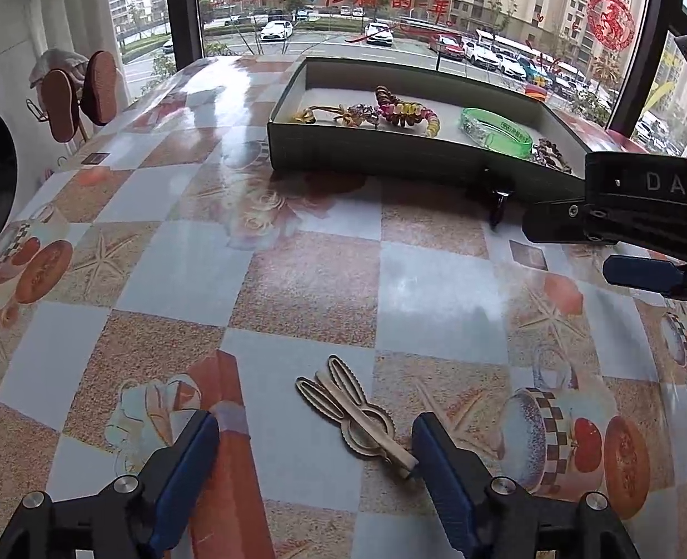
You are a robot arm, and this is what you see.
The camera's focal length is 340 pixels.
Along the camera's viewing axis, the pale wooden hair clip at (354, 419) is 11.9 centimeters out.
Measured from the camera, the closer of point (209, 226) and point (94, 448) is point (94, 448).
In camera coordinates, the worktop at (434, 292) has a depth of 16.3 centimeters.
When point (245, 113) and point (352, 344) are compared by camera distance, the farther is point (245, 113).
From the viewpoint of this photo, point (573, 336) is 15.4 centimeters away.
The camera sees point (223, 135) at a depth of 25.8 centimeters.
